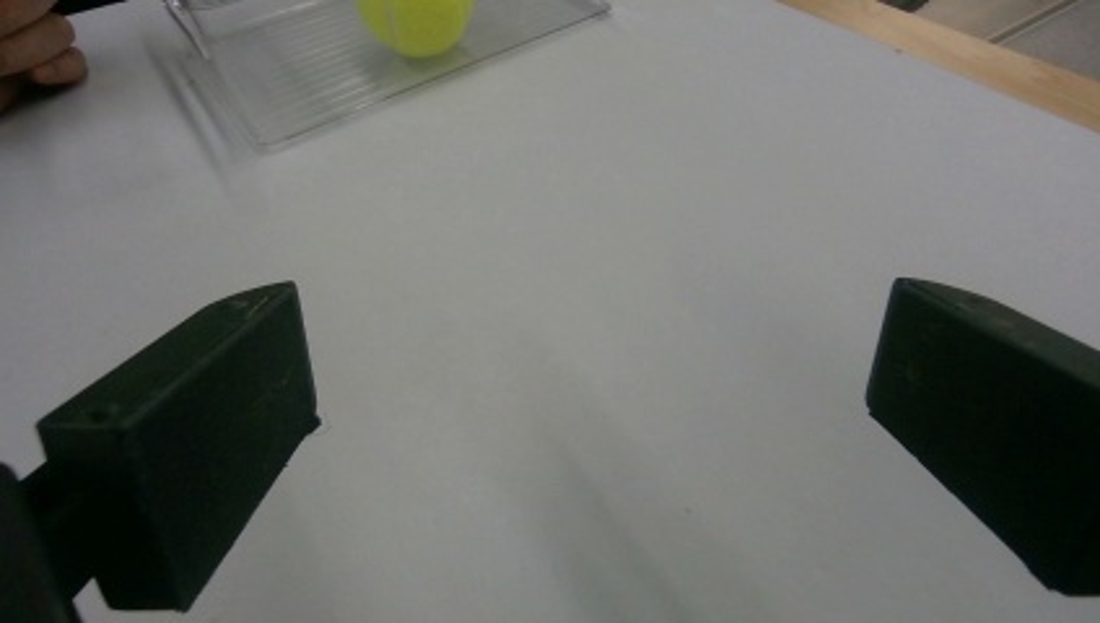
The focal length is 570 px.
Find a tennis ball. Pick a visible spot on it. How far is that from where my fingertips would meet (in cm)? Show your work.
Where the fingertips would meet: at (593, 354), depth ≈ 11.2 cm
Tennis ball: at (413, 35), depth ≈ 32.5 cm
Forward = object depth - fingertip depth = 32.5 - 11.2 = 21.3 cm
Right of the fingertips ≈ -8.7 cm
Down from the fingertips ≈ -16.9 cm
Distance = √(forward² + right² + down²) = √(21.3² + (-8.7)² + (-16.9)²) = 28.5 cm
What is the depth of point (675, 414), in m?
0.198
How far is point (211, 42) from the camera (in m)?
0.383
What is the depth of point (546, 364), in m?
0.212
